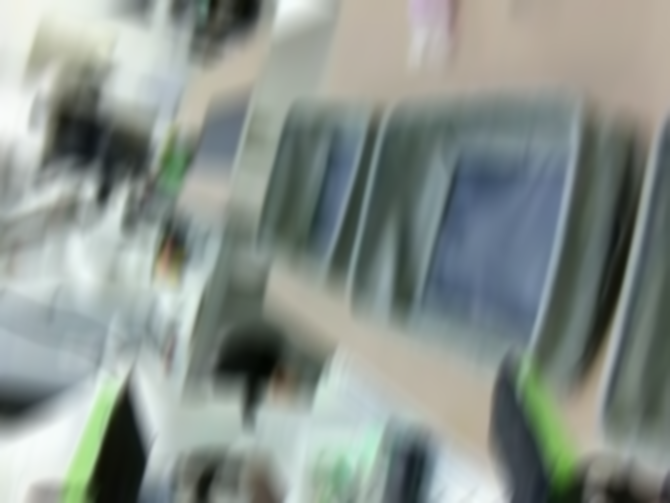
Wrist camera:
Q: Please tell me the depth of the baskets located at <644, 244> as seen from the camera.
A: 37.5 centimetres
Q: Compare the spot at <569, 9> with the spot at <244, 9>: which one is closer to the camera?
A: The spot at <569, 9>
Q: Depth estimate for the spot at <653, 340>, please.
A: 38.8 centimetres
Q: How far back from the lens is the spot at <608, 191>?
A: 46.3 centimetres
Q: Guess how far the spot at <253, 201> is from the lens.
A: 187.9 centimetres
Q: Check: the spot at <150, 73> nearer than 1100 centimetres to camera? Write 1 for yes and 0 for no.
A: 1
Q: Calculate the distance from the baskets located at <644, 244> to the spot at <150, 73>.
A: 633.7 centimetres
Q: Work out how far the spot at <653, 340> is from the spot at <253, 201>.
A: 156.8 centimetres
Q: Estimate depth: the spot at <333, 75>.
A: 108.4 centimetres
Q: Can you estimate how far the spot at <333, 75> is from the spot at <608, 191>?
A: 70.2 centimetres
